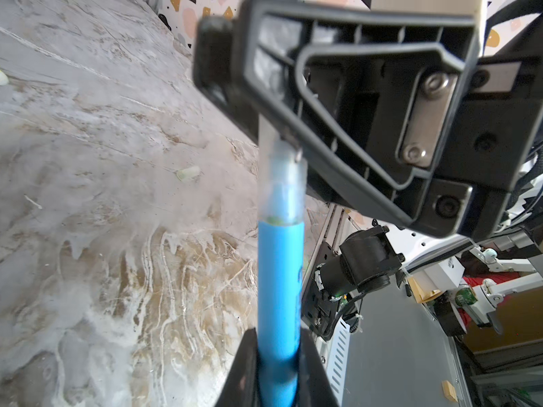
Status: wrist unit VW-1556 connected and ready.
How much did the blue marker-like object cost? The photo can't show what it cost, so I can't tell.
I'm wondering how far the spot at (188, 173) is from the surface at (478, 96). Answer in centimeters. 37.0 centimetres
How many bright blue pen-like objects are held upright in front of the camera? There is one.
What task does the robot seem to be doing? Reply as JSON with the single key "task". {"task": "gripping or handling a pen-like object above a marbled surface"}
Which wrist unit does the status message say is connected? The connected wrist unit is VW-1556.
